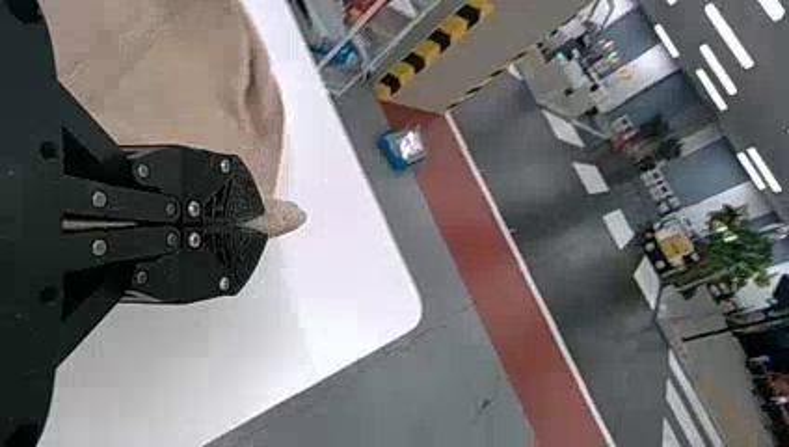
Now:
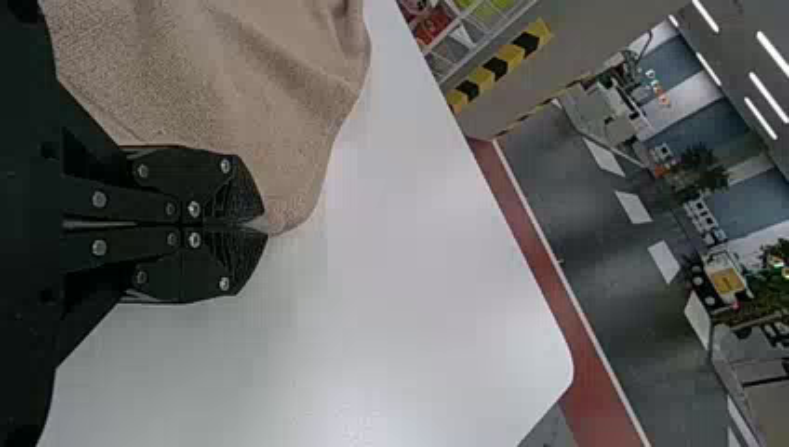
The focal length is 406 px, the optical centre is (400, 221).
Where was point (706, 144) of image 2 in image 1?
[662, 115]
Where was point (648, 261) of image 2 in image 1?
[602, 230]
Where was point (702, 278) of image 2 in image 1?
[653, 244]
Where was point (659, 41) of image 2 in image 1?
[622, 12]
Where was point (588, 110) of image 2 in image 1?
[548, 82]
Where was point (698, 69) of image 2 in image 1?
[657, 41]
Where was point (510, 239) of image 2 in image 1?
[369, 205]
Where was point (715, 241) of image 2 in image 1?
[669, 208]
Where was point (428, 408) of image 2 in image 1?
[229, 347]
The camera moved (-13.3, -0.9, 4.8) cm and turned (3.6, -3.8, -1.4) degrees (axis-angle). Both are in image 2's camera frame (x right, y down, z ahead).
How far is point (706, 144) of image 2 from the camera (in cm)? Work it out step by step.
In image 1: (662, 115)
Lens distortion: small
With the camera's turn undone = (662, 115) rotated by (-3.6, 3.8, 1.4) degrees = (700, 144)
Shift in x = 700 − 706 = -6 px, too small to triangulate
Depth by eye ≈ 1121.7 cm
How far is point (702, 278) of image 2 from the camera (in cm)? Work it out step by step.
In image 1: (653, 244)
Lens distortion: small
With the camera's turn undone = (653, 244) rotated by (-3.6, 3.8, 1.4) degrees = (693, 278)
Shift in x = 693 − 702 = -9 px, too small to triangulate
Depth by eye ≈ 719.9 cm
